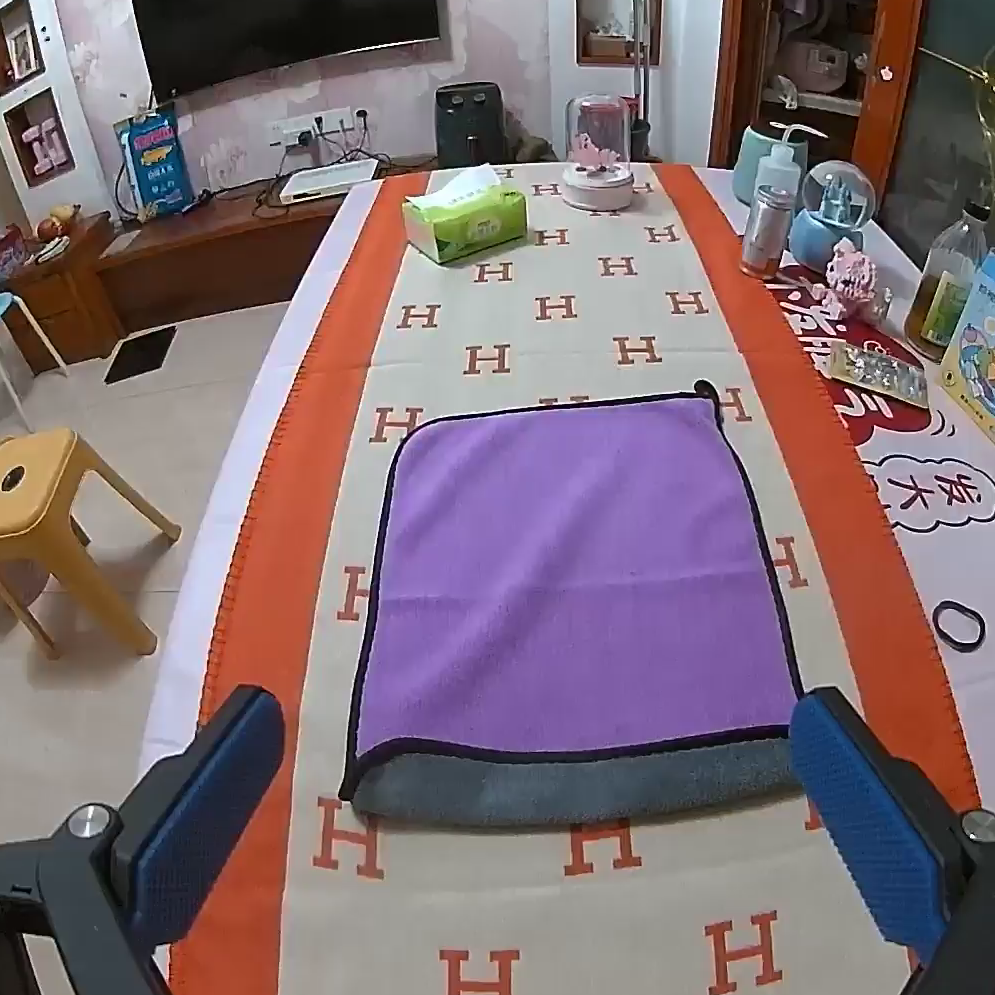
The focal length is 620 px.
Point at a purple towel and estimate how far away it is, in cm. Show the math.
Pixel: (575, 589)
Edge pixels: (366, 638), (776, 586)
Span in the image = √((776 - 366)² + (638 - 586)²) = 413 px
Actual span ≈ 29.2 cm
Depth = focal length · actual span / span in the image = 620 · 29.2 / 413 = 43.8 cm
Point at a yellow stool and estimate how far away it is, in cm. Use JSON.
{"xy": [20, 507], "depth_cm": 89.6}
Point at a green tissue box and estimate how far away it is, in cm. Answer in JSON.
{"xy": [447, 232], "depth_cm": 68.5}
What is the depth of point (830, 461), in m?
0.496
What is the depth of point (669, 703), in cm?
36.9
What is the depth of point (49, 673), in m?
1.166
